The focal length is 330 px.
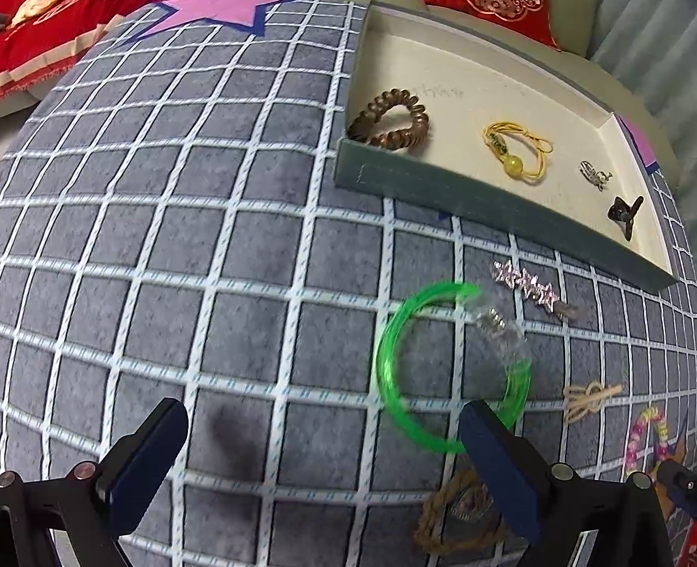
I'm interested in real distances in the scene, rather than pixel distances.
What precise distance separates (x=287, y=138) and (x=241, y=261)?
0.258 feet

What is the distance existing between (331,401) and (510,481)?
0.078 m

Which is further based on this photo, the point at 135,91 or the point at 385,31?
the point at 385,31

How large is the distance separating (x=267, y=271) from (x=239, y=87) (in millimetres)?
137

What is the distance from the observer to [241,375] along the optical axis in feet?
0.402

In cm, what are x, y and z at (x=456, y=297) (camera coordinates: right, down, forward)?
(5.2, 0.6, 15.1)

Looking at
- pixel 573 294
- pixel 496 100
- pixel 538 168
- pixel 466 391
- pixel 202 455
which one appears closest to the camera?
pixel 202 455

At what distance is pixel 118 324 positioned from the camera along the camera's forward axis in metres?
0.119

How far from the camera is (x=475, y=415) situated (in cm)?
9.3

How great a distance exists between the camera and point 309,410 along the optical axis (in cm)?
12.3

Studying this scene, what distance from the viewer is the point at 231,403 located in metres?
0.118

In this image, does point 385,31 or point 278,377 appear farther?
point 385,31

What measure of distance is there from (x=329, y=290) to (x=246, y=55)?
0.646 feet

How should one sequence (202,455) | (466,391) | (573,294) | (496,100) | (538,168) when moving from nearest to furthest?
(202,455) → (466,391) → (573,294) → (538,168) → (496,100)

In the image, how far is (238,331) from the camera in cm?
12.8

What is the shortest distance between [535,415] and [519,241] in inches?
3.82

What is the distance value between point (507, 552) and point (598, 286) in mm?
175

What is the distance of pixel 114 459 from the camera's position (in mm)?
58

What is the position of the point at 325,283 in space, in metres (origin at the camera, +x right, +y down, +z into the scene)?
(-0.010, 0.000, 0.142)

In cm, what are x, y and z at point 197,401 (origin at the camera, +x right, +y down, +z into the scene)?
(-6.1, 4.7, 11.5)

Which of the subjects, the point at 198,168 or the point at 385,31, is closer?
the point at 198,168

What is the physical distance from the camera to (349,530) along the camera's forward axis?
0.351ft

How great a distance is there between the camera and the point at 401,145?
0.174m
